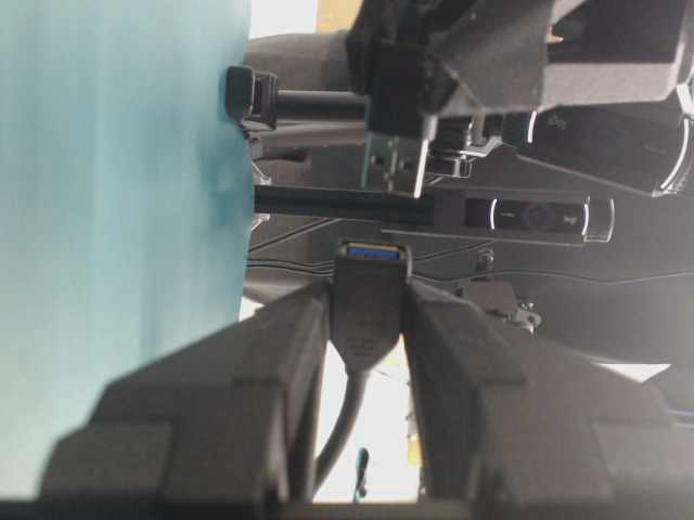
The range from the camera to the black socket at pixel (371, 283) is 15.7 cm.
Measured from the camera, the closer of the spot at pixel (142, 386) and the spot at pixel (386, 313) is the spot at pixel (142, 386).
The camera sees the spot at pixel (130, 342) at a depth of 40.1 cm.
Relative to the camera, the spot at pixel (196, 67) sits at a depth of 45.4 cm.
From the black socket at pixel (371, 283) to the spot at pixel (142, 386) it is 8.2 cm.
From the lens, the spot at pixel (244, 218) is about 57.2 cm away.
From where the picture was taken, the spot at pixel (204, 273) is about 49.8 cm away.
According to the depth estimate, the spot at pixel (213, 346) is 9.5 cm from the camera.
